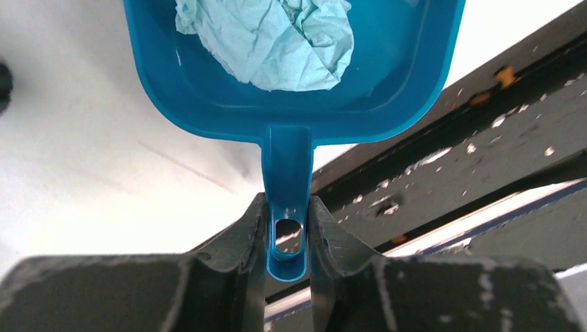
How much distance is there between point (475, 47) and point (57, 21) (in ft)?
0.62

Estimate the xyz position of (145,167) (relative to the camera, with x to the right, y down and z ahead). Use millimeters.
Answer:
(-88, 0, 173)

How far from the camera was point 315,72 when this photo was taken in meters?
0.12

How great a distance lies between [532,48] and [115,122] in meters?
0.21

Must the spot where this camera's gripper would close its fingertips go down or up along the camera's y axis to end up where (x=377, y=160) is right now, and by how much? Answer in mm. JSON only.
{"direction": "up", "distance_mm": 22}

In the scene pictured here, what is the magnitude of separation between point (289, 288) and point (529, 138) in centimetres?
17.5

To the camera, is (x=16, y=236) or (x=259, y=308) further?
(x=16, y=236)

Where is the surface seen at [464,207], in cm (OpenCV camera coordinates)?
(9.8, 2.4, 17.1)

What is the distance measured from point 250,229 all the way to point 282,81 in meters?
0.06

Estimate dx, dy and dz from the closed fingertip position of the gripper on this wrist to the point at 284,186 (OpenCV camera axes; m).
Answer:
(-0.003, -0.009, -0.019)

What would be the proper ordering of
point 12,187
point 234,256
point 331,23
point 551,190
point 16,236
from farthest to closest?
point 16,236, point 12,187, point 551,190, point 331,23, point 234,256

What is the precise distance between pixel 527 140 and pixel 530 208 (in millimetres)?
43

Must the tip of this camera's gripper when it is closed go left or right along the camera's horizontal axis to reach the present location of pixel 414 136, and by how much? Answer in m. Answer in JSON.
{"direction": "right", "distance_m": 0.066}

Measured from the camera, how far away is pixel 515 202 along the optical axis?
0.17 meters

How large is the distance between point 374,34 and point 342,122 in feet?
0.13

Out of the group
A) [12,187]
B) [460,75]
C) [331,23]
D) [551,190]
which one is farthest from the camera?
[12,187]

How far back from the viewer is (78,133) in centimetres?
16.5

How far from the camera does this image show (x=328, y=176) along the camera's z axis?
172 millimetres

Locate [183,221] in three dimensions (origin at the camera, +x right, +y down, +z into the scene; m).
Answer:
(-0.072, 0.035, 0.193)

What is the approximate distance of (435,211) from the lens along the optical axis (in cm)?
17.3

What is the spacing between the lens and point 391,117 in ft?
0.39

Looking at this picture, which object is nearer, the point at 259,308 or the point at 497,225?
the point at 259,308

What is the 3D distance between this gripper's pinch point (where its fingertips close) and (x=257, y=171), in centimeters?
3.2

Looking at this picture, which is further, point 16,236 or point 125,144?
point 16,236

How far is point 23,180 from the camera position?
185 mm

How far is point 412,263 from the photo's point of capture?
0.109 feet

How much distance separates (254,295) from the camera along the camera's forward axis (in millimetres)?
73
